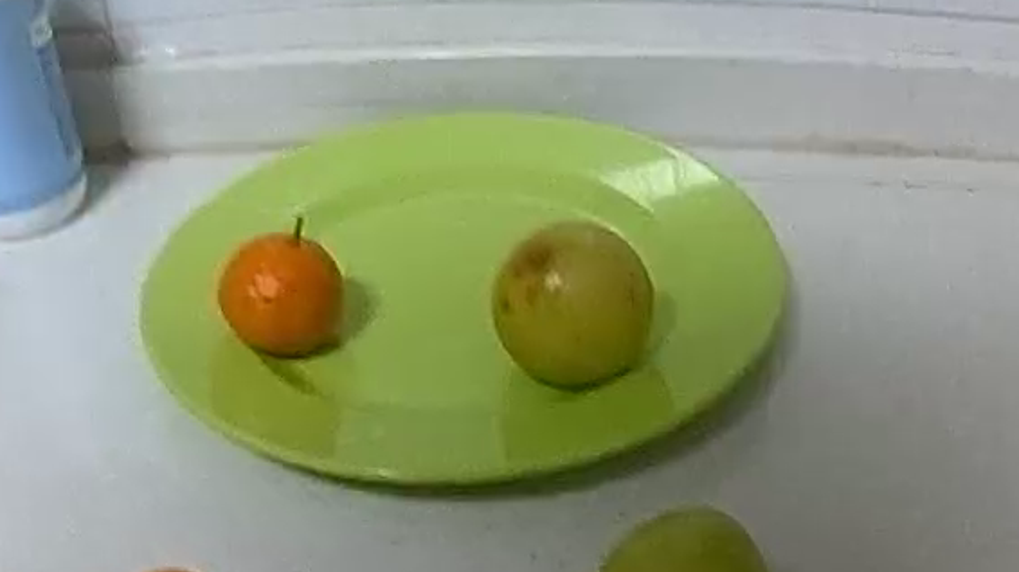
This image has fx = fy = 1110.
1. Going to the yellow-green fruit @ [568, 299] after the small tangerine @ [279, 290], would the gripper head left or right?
right
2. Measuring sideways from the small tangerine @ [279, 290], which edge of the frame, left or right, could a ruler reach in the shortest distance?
left
